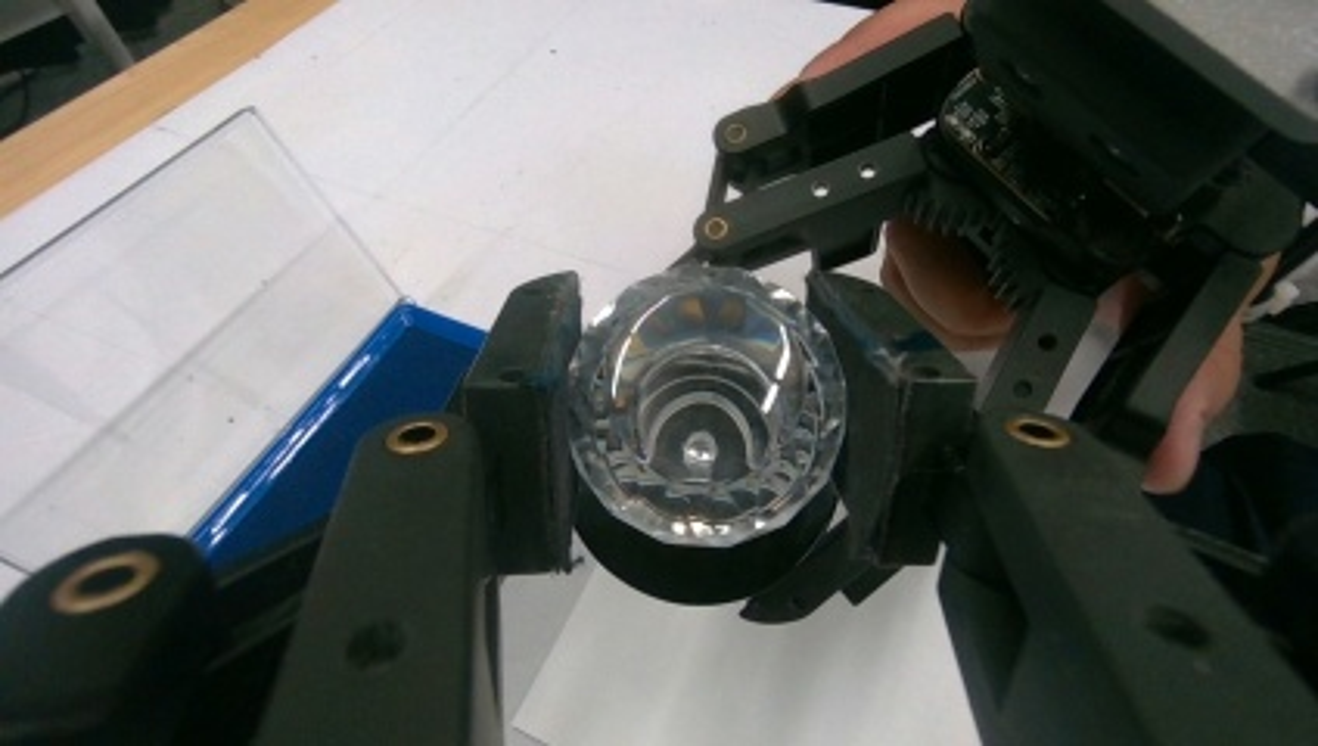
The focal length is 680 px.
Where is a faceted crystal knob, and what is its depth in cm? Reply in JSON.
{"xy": [707, 371], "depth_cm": 9.5}
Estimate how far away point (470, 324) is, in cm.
27.9
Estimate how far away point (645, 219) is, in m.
0.318
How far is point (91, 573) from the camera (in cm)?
5.7
